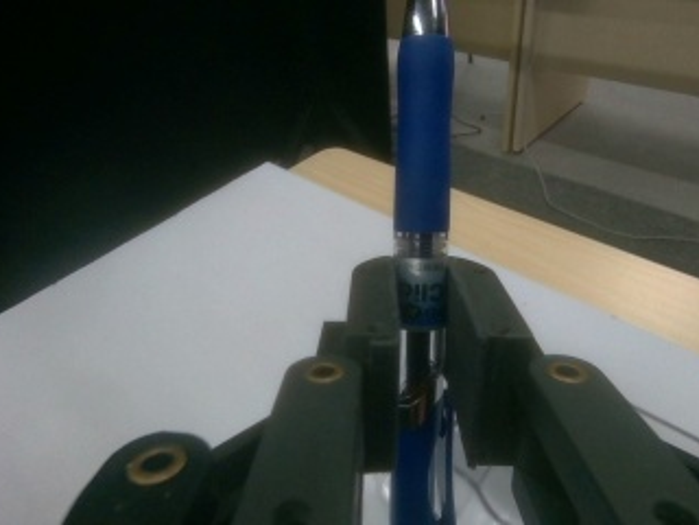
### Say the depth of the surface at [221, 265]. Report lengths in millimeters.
It's about 428 mm away.

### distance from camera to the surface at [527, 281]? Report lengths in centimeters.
36.4 cm from the camera.

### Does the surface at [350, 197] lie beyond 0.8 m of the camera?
nope

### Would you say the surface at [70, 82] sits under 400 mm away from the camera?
nope

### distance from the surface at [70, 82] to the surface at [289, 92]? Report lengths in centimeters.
I'd say 50.5 cm.

